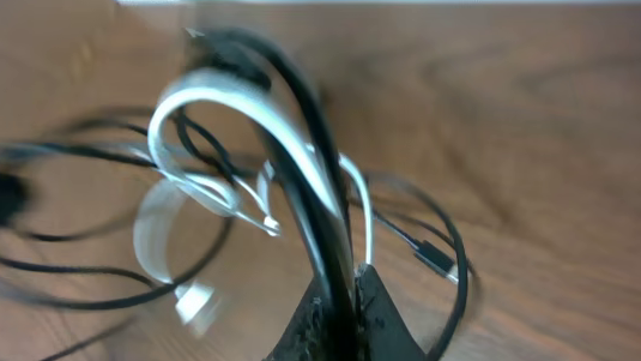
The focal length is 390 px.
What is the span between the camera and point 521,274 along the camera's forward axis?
13.29 inches

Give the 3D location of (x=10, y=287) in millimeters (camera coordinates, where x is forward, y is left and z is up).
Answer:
(726, 559, -192)

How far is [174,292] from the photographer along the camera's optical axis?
1.736ft

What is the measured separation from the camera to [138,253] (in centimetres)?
58.7

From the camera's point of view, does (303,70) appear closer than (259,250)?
No

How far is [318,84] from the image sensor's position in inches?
20.59

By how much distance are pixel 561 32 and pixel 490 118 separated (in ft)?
0.376

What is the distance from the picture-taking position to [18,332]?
0.667 metres

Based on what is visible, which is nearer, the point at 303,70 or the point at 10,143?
the point at 303,70

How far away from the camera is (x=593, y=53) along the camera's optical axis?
0.363 metres

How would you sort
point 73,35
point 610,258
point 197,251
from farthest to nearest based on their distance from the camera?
point 73,35, point 197,251, point 610,258

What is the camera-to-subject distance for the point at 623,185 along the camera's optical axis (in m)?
0.319

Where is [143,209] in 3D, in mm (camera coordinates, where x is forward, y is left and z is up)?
(614, 274, -44)

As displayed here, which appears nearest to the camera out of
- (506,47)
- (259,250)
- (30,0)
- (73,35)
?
(506,47)

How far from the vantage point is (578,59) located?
36.9 cm

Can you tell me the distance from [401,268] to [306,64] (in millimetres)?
314

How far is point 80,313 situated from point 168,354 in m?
0.203

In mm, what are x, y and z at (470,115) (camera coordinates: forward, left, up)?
(406, -160, 69)

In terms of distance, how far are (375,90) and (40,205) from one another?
2.285ft

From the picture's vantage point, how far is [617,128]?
13.14 inches

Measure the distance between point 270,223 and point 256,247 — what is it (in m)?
0.033

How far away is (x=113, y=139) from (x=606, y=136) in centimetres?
74.6

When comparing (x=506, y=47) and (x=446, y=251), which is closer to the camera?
(x=446, y=251)
